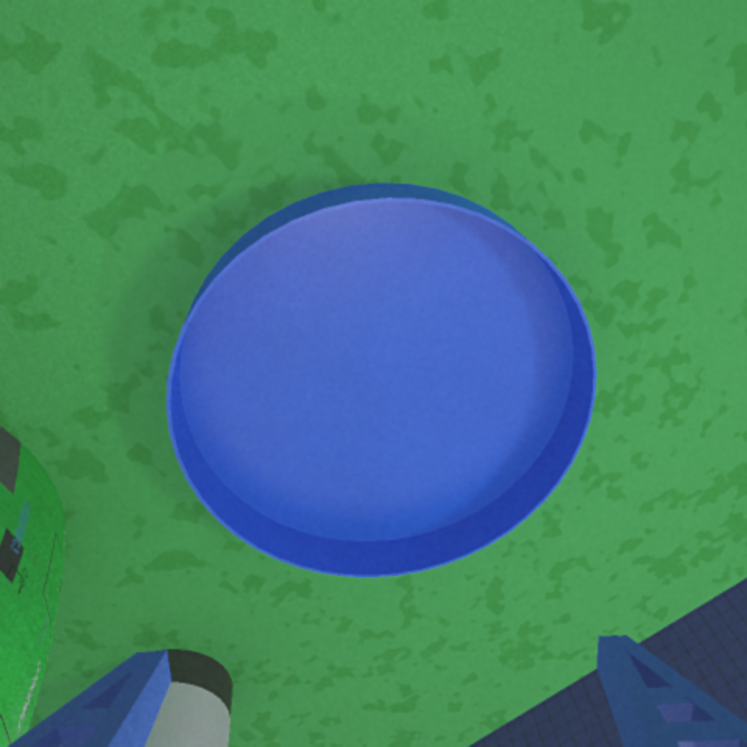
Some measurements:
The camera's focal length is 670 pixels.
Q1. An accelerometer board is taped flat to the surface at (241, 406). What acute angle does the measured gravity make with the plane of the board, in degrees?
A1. 90°

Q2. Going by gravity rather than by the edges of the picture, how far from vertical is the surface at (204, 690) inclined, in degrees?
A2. 1°

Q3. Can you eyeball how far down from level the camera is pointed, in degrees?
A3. 63°

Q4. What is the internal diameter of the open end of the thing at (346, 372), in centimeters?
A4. 13 centimeters

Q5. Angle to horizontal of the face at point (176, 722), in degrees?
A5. 90°

